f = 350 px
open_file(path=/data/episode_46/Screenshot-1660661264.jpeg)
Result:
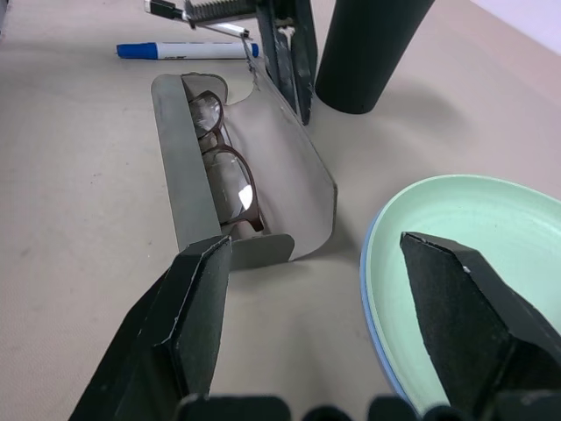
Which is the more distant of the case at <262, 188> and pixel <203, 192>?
The case at <262, 188>.
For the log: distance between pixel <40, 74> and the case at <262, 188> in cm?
19 cm.
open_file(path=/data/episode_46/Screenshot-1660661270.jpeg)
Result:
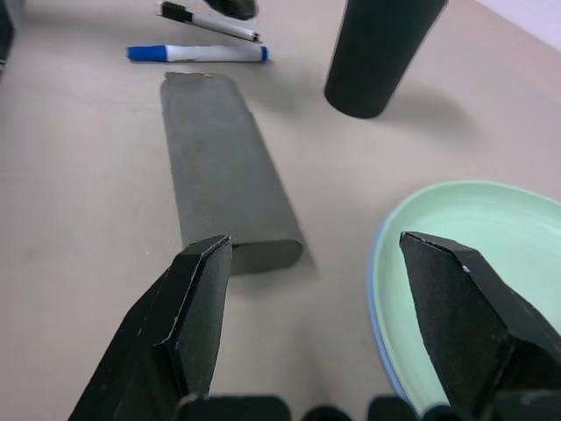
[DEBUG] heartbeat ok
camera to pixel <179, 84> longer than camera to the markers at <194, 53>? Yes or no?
No.
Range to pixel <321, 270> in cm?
19 cm.
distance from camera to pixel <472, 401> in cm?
7 cm.
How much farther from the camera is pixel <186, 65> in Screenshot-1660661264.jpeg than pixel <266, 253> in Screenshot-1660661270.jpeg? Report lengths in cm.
13 cm.
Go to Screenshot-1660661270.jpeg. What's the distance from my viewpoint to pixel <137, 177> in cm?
21 cm.
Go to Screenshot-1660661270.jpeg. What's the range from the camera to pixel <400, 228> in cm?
19 cm.
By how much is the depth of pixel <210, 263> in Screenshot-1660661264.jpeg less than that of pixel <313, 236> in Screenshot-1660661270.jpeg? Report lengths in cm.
12 cm.
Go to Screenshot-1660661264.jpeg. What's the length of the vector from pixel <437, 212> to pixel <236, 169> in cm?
13 cm.
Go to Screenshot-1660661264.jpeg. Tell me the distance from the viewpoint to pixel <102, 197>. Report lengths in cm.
19 cm.
